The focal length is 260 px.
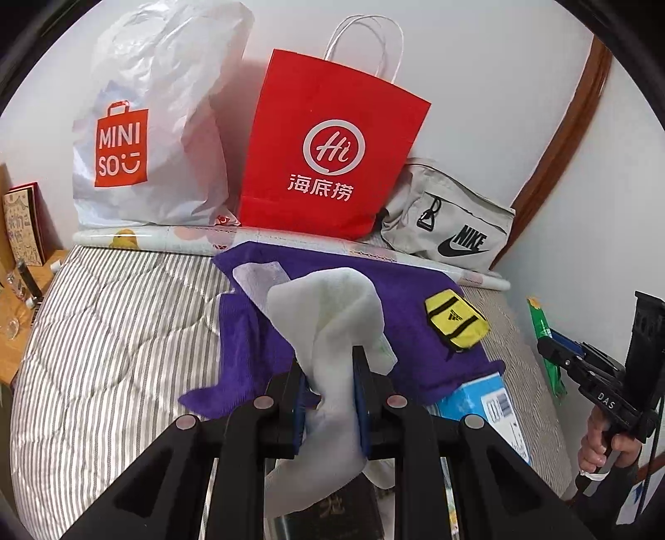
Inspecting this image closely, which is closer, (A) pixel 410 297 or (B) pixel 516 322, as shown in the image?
(A) pixel 410 297

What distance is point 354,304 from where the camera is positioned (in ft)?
0.34

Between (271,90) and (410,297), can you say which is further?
(410,297)

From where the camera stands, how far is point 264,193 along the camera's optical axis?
1.148 ft

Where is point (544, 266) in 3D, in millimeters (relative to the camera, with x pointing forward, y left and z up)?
(529, -612, 64)

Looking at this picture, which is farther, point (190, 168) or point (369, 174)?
point (369, 174)

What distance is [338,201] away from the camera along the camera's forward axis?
0.38 m

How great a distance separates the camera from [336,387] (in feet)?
0.32

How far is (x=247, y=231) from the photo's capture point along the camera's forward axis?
326 millimetres

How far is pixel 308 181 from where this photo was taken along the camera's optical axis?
34.6 cm

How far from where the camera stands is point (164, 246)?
0.928 ft

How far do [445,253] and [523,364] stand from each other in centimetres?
29.8

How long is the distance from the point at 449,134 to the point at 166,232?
0.55m

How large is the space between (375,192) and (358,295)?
31.9 cm

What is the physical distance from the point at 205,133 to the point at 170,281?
0.19m

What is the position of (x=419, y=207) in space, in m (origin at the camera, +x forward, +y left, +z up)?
(0.423, -0.164, 0.147)

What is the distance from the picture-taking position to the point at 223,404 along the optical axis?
18.2 cm

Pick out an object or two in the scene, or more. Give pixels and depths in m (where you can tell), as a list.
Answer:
- purple towel (412, 299): 0.392 m
- white sock (333, 328): 0.103 m
- bed (104, 332)
